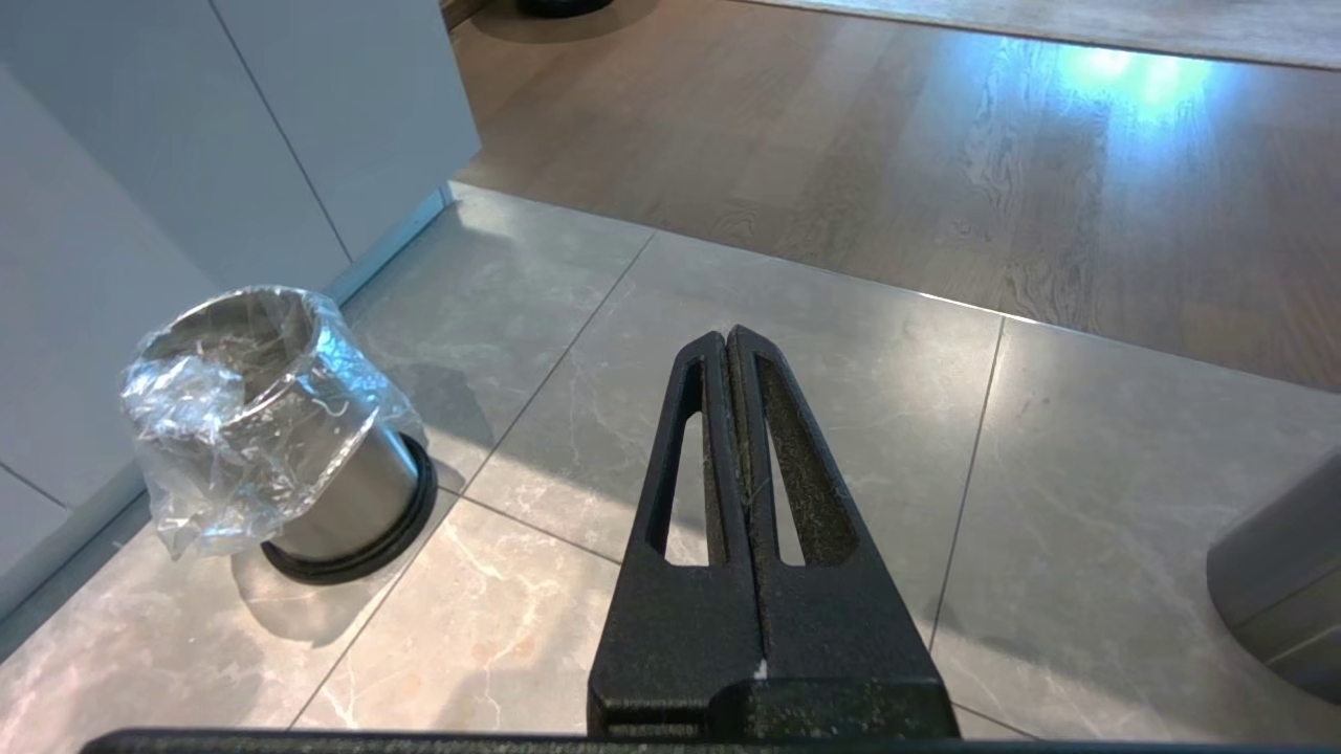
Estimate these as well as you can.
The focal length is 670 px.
At full length, the trash bin seen at (286, 464) measures close to 35.0 cm.
Looking through the camera, the trash bin seen at (286, 464) is about 64.0 cm away.
